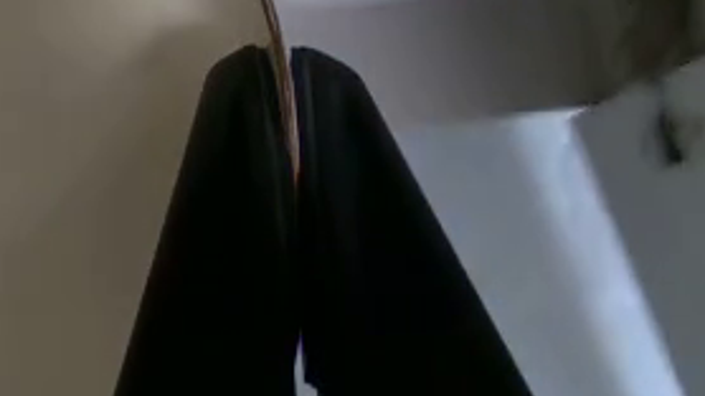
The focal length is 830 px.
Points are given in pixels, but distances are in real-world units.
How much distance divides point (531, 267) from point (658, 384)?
10.4 cm

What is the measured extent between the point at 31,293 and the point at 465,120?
0.325 m

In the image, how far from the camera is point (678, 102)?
324 millimetres

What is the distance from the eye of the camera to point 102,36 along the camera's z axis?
14.2 cm

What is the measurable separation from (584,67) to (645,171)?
6.3 centimetres

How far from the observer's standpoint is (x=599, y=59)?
1.241 feet

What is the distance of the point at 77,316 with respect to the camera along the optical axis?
143 millimetres

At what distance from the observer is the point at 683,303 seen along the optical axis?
38.5cm

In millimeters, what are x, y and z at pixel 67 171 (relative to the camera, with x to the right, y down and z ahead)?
(-52, -5, 144)

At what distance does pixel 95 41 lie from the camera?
142 mm

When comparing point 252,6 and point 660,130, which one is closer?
point 252,6

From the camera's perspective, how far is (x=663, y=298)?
40.4cm

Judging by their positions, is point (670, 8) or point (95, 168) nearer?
point (95, 168)

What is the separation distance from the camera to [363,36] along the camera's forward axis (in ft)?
1.453

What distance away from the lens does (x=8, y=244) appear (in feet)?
0.476

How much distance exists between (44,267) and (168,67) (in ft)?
0.140

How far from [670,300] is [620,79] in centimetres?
10.2

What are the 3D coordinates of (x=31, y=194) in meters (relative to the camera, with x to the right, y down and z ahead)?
(-0.059, 0.000, 0.145)

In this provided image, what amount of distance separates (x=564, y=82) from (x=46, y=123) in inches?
13.44

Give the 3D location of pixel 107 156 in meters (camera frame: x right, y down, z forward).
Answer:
(-0.044, -0.007, 0.143)
